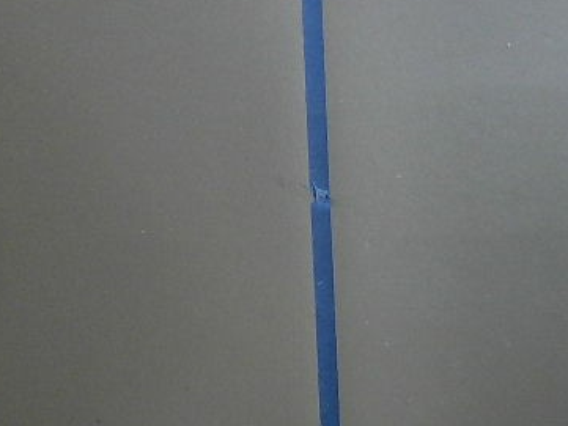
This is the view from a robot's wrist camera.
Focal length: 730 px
> For this image, determine the depth of the surface at [524, 304]. I need it in centimeters. Round it. Number only.
36
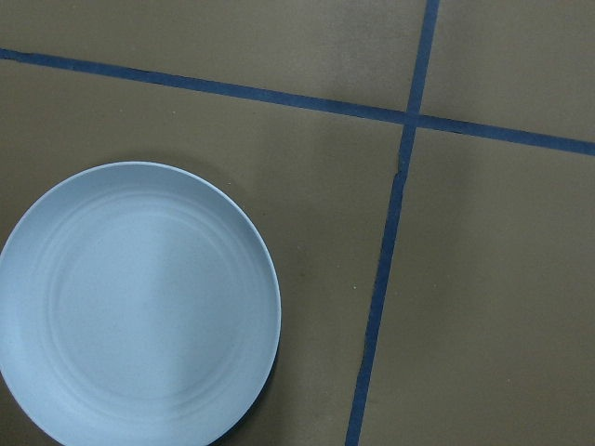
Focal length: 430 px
> For this image, determine the depth of the surface at [427, 388]. I need it in centimeters. Round it. Number only.
34
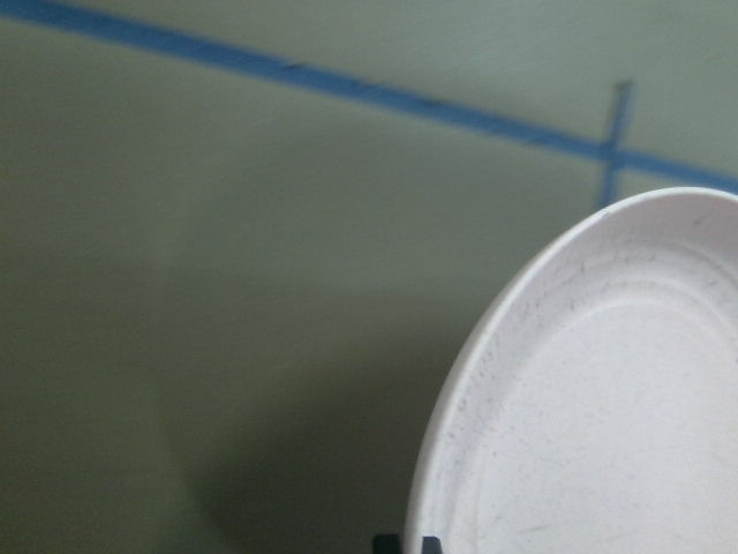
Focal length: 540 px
> For this image, determine the depth of the surface at [57, 369]. I need it in centimeters. Round it. Number only.
19
